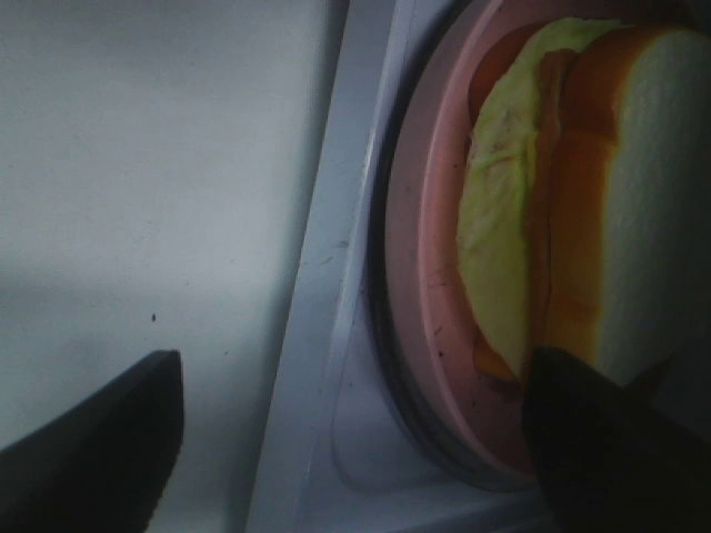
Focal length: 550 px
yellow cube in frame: No
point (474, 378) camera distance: 22 cm
